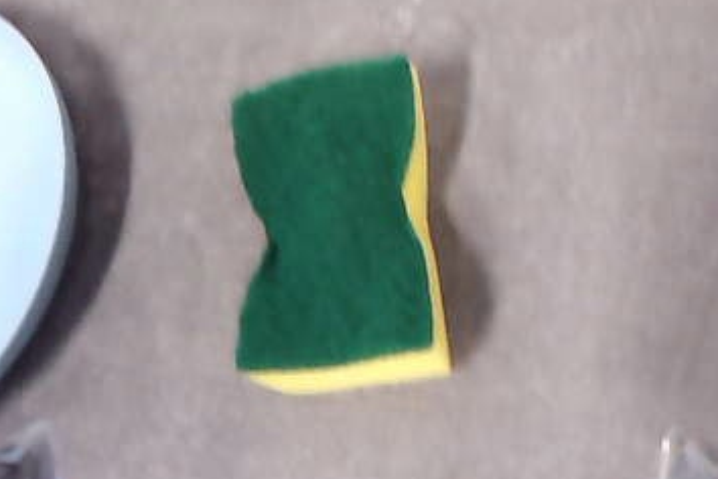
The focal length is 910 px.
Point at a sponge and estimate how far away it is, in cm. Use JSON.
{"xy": [343, 313], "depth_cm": 27.8}
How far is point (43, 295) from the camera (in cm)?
34.2
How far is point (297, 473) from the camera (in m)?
0.31
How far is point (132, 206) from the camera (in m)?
0.36
